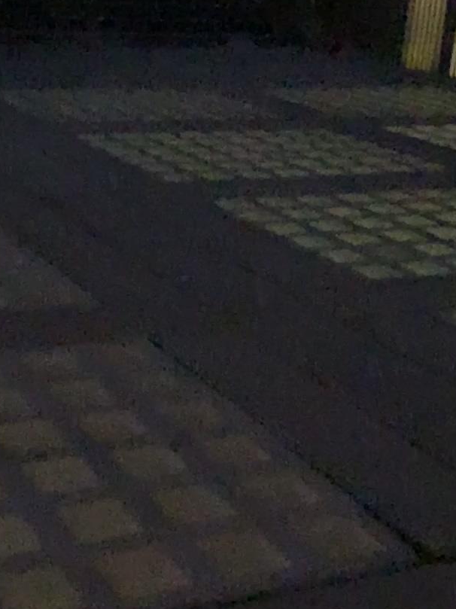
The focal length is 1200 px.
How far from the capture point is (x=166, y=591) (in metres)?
2.75

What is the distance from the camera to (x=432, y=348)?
183 inches

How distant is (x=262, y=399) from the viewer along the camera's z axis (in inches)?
156

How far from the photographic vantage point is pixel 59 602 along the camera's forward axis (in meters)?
2.66

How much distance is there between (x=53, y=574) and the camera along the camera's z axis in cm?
278

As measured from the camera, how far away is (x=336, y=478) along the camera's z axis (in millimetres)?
3432

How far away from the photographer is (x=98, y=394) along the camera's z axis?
12.7 feet

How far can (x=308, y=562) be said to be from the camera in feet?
9.64
